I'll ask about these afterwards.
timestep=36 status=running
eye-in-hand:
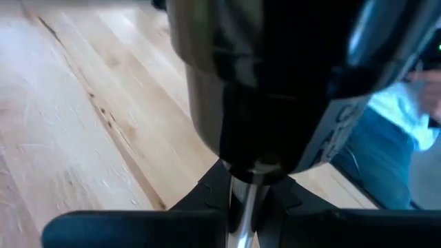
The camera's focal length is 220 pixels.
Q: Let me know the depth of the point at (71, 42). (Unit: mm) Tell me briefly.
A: Close to 286 mm.
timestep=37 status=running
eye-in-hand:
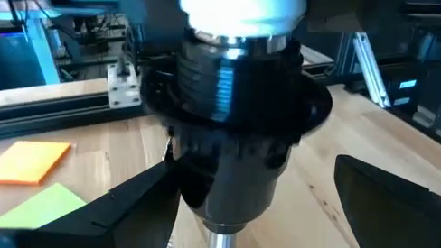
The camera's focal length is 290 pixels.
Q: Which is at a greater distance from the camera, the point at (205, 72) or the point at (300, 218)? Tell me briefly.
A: It would be the point at (300, 218).
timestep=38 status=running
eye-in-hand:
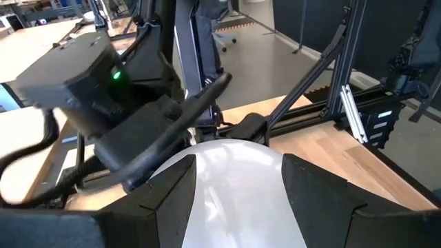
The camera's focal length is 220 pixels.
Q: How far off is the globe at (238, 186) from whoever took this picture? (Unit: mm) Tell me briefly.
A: Close to 116 mm.
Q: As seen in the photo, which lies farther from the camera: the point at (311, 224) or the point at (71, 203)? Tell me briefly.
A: It would be the point at (71, 203).
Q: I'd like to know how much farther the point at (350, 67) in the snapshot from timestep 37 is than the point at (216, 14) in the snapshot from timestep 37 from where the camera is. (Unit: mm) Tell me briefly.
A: Depth difference is 480 mm.
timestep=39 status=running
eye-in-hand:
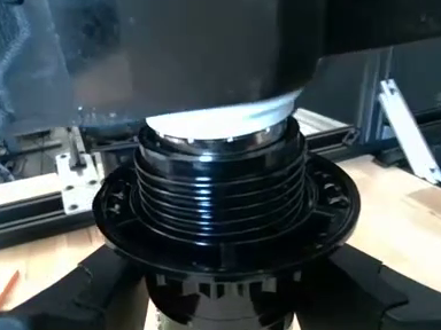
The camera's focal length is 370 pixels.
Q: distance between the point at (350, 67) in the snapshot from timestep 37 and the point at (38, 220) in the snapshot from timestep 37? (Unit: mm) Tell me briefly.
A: 544 mm
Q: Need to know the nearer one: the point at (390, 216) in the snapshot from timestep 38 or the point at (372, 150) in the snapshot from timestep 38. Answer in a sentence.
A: The point at (390, 216) in the snapshot from timestep 38 is closer.
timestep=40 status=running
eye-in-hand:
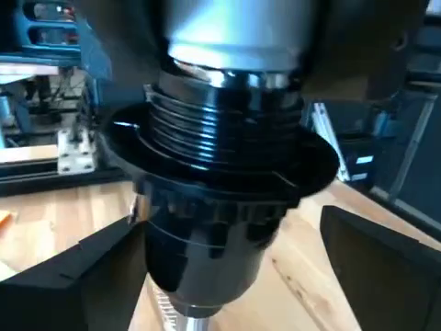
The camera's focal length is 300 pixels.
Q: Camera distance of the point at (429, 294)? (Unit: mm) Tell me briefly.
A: 61 mm.
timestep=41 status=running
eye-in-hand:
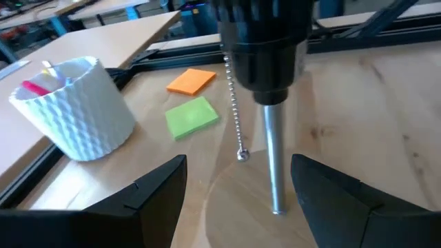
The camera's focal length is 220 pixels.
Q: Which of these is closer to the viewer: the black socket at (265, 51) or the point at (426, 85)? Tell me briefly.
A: That would be the black socket at (265, 51).
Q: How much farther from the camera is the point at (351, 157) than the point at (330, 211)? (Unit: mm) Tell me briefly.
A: Estimated 172 mm.
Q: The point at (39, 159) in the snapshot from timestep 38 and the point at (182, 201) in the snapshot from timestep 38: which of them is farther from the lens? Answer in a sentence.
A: The point at (39, 159) in the snapshot from timestep 38 is the farther one.
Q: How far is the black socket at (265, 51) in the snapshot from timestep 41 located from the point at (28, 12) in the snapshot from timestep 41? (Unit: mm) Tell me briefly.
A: roughly 3137 mm
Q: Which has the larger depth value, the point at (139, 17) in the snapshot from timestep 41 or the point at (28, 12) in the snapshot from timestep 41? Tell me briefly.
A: Probably the point at (28, 12) in the snapshot from timestep 41.
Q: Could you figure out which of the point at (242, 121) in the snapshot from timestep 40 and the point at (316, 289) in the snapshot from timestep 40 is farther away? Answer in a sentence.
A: It would be the point at (316, 289) in the snapshot from timestep 40.
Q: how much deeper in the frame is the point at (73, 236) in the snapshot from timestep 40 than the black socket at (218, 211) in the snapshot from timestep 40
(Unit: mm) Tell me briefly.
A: Depth difference is 264 mm.
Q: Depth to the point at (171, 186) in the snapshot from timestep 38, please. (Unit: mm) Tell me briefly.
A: That's 71 mm.
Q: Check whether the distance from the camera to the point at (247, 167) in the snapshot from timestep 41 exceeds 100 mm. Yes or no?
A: Yes.
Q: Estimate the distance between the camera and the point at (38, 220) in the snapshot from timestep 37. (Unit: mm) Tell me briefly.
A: 314 mm.
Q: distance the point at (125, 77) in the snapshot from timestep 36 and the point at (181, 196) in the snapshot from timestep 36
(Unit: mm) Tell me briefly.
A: They're about 168 mm apart.
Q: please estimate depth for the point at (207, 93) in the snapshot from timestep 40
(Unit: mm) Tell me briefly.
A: Close to 67 mm.
